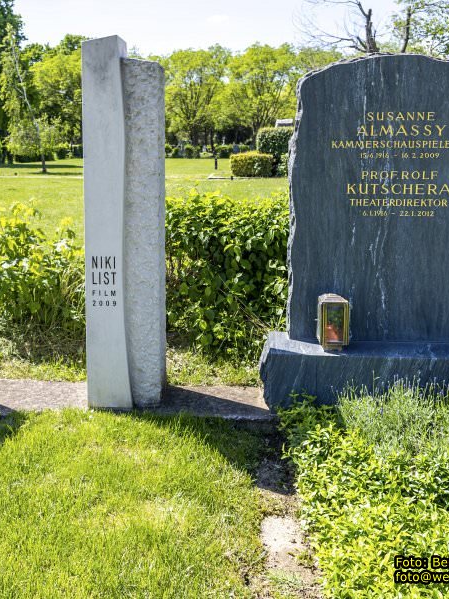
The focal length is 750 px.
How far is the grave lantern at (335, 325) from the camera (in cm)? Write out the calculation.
Edges: (334, 293), (332, 350)
Real span ≈ 36.5 cm
Span in pixels = √((334 − 332)² + (350 − 293)²) = 57 px
Depth = focal length × real span / span in pixels = 750 × 36.5 / 57 = 480.3 cm
